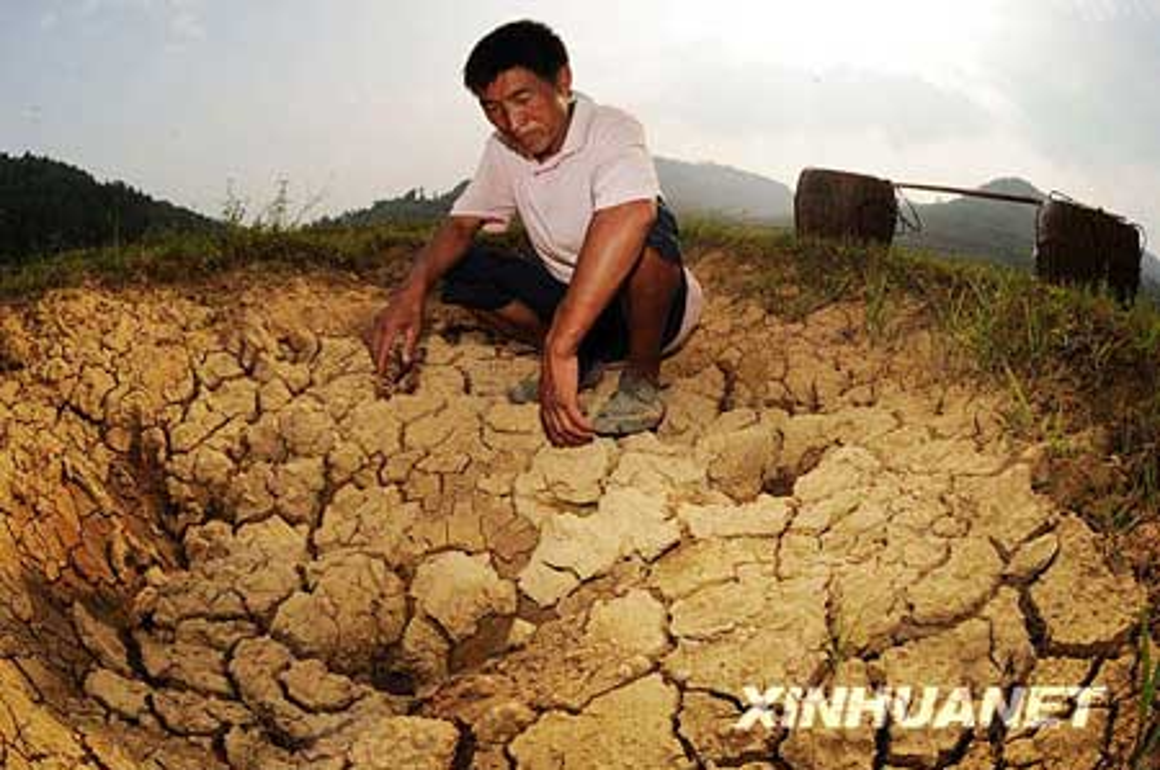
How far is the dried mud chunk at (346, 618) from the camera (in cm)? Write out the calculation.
Edges: (382, 559), (303, 654)
Actual size ~ 28.3 cm
Size in pixels = sqrt((382 - 303)**2 + (654 - 559)**2) = 124 px
Focal length ~ 920 px
Depth = focal length * actual size / size in pixels = 920 * 28.3 / 124 = 210.0 cm
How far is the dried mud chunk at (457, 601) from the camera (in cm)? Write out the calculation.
Edges: (419, 611), (496, 571)
Actual size ~ 20.0 cm
Size in pixels = sqrt((496 - 419)**2 + (611 - 571)**2) = 87 px
Depth = focal length * actual size / size in pixels = 920 * 20.0 / 87 = 211.5 cm
